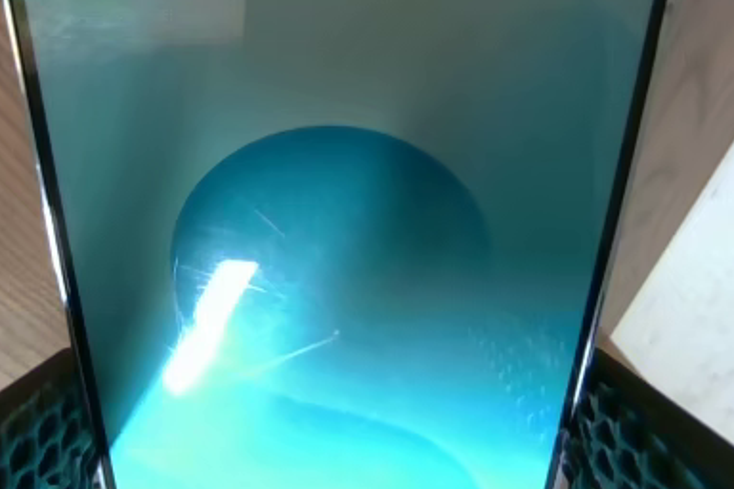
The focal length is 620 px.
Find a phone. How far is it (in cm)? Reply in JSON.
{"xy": [335, 54], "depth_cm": 6.8}
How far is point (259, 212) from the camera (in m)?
0.07
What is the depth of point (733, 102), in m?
0.45
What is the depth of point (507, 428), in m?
0.09
